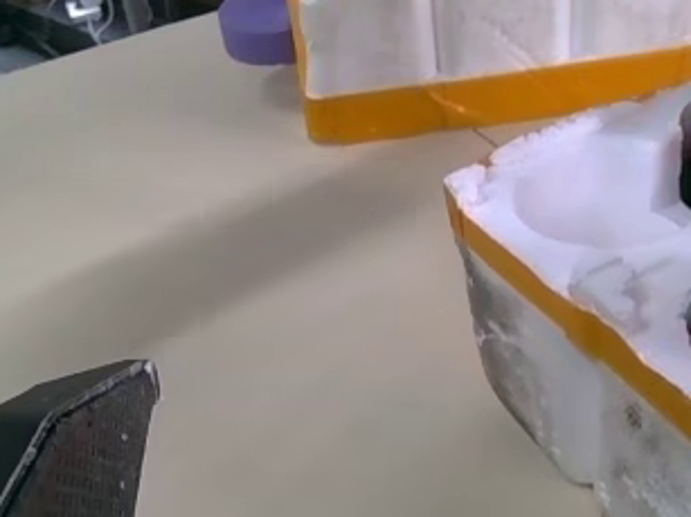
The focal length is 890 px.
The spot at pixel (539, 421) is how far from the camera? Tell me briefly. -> About 33.6 cm.
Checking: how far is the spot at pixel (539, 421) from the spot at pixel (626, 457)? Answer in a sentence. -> My estimate is 5.8 cm.
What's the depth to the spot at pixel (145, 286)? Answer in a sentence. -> It's about 47.3 cm away.
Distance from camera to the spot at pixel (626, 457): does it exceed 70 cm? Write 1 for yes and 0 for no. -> 0
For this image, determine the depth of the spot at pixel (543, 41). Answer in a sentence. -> I'd say 53.2 cm.
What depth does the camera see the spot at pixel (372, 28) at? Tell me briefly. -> Estimated at 52.8 cm.
